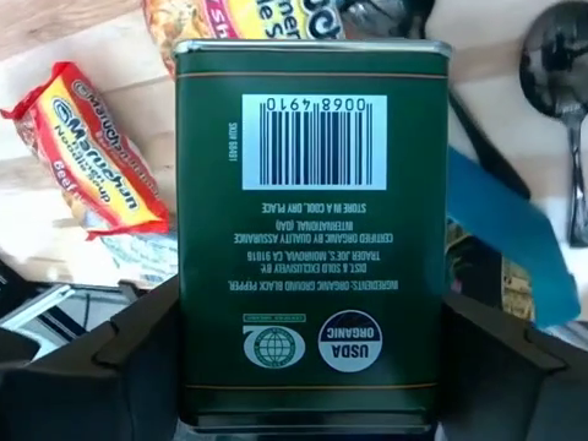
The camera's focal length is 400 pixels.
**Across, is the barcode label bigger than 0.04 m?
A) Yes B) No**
B

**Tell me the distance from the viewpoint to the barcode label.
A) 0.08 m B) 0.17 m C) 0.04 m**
A

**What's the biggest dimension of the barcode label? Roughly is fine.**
0.03 m

